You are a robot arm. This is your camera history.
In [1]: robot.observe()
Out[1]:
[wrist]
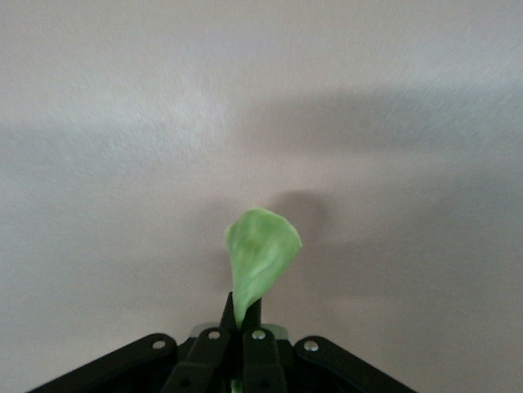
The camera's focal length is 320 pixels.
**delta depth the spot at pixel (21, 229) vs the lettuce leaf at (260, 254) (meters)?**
~0.049 m

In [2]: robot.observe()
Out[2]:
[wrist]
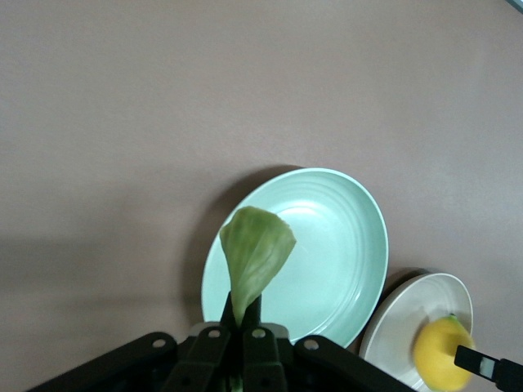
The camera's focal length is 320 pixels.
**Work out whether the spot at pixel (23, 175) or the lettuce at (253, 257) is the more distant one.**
the spot at pixel (23, 175)

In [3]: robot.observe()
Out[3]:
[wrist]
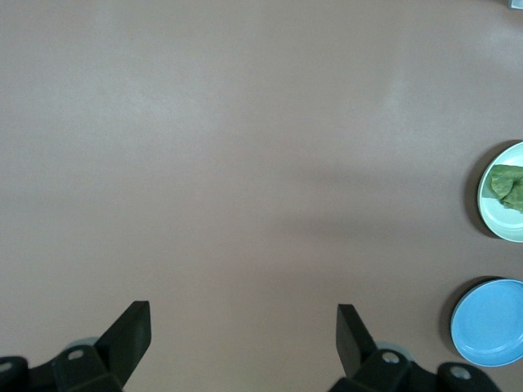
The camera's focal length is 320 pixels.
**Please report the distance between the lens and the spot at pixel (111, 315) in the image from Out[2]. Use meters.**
~0.241 m

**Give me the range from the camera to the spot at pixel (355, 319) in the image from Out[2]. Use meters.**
~0.334 m

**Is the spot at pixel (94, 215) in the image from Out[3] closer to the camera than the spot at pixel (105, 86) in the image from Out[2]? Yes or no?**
no

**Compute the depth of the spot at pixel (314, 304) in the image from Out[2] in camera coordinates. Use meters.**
~0.322 m

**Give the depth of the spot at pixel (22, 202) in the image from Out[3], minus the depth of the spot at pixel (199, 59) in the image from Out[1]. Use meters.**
0.409 m

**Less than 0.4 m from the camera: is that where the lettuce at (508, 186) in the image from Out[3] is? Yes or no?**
no

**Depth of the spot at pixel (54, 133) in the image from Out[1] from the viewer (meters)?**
~0.177 m

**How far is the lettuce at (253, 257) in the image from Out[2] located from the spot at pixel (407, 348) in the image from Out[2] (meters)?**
~0.369 m

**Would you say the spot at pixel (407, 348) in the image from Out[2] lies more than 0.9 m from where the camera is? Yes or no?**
no

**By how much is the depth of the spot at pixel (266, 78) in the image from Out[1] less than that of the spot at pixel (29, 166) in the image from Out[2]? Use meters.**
0.039 m

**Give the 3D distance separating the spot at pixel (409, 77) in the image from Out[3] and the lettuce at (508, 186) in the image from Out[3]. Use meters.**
~0.278 m

